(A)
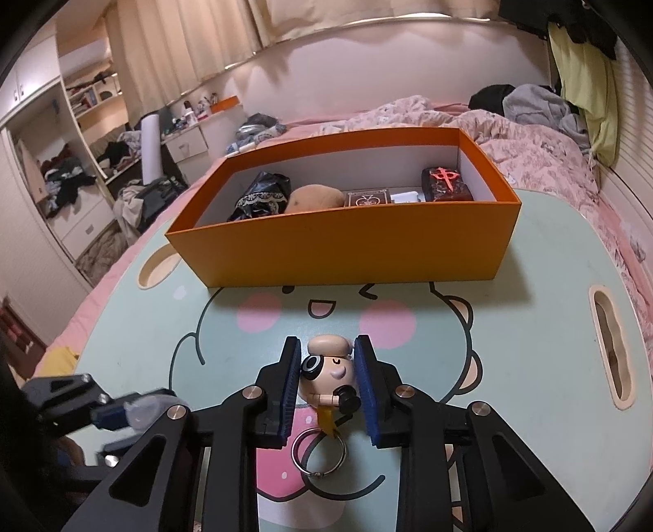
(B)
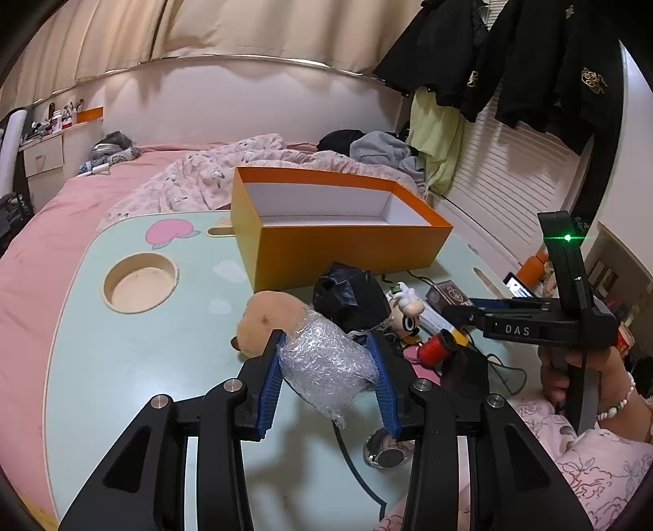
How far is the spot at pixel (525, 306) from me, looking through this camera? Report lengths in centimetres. 19.7
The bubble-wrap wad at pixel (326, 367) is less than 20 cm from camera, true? Yes
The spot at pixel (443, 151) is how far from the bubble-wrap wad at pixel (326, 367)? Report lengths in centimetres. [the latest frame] 113.5
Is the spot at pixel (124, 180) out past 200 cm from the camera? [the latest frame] No
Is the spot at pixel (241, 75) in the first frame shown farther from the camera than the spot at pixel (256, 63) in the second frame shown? Yes
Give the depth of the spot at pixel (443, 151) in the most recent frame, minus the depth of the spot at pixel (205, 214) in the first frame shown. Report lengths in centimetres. 71.8
